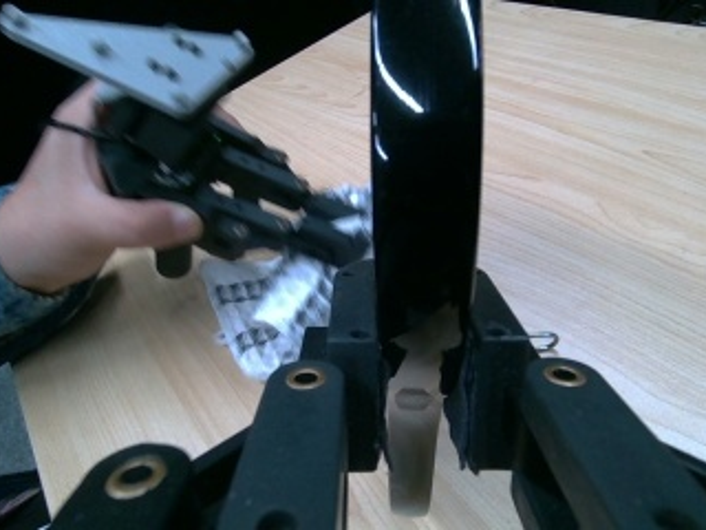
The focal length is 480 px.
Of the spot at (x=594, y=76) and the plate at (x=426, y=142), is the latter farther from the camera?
no

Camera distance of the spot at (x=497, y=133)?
Maybe 38.0 cm.

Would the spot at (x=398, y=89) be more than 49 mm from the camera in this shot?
yes

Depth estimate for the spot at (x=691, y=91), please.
The camera is 35.4 cm from the spot at (x=691, y=91).

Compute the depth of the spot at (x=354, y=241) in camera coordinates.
25.4 cm from the camera.

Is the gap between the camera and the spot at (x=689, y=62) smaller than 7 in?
no

